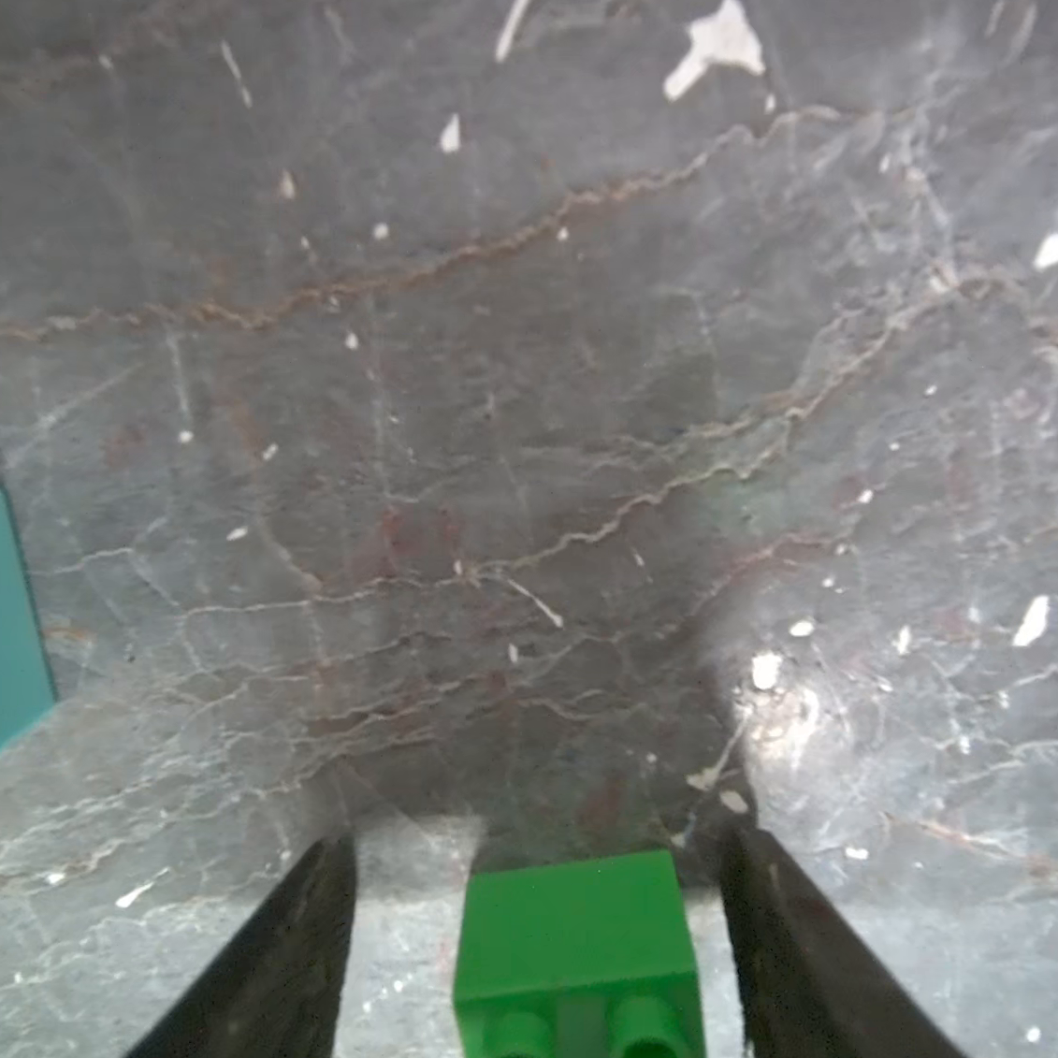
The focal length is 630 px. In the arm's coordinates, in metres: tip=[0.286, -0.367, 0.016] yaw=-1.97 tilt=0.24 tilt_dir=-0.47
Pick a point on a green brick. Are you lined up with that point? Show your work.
Green brick: pixel (575, 946)
Spot straight below the gripper: (539, 878)
Error right in the image ≈ 0.005 m
Error up in the image ≈ 0.002 m
Image right, in the arm's axes = (cos(yaw), sin(yaw)) = (cos(-1.97), sin(-1.97)) = (-0.389, -0.921)
Image up, in the arm's axes = (-sin(yaw), cos(yaw)) = (0.921, -0.389)
Move = error right · image right + error up · image up = 0.005 · (-0.389, -0.921) + 0.002 · (0.921, -0.389) = (0.000, -0.005) m
New position = tip + move = (0.286, -0.367) + (0.000, -0.005) = (0.286, -0.372) m
Distance to move = √(0.000² + (-0.005)²) = 0.005 m
Lined up (within 0.02 m)? 0.005 < 0.02, so yes
